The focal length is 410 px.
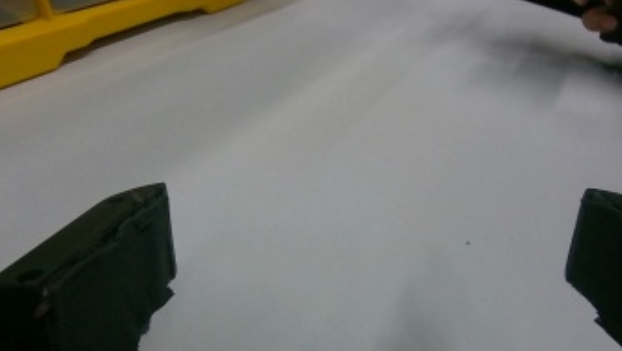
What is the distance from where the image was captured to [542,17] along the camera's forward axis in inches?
19.26

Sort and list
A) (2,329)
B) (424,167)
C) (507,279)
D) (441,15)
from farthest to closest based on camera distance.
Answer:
(441,15)
(424,167)
(507,279)
(2,329)

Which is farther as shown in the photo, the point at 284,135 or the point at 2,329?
the point at 284,135

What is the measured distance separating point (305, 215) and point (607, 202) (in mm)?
133

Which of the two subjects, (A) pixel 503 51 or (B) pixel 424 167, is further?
(A) pixel 503 51

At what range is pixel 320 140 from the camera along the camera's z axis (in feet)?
0.79

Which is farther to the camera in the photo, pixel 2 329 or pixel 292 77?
pixel 292 77

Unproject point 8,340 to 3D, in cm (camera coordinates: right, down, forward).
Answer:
(-4.2, 2.3, 5.7)

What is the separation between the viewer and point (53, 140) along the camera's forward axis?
210 mm

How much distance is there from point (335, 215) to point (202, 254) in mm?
64

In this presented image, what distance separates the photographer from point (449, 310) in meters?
0.16

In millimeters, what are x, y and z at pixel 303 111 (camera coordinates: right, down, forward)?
(-4, -41, 262)

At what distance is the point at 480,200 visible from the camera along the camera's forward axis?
0.22 meters

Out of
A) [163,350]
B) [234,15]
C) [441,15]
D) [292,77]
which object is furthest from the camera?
[441,15]

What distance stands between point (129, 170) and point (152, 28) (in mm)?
168

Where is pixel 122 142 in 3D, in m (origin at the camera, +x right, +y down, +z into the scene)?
(-0.098, -0.017, 0.217)

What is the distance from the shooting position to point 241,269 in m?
0.17

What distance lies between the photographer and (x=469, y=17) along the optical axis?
44.8 cm

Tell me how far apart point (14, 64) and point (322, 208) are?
194 millimetres

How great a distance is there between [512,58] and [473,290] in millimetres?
287

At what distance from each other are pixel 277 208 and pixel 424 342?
0.09 meters

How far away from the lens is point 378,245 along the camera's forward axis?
18.5cm

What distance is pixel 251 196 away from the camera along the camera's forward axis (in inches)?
7.81
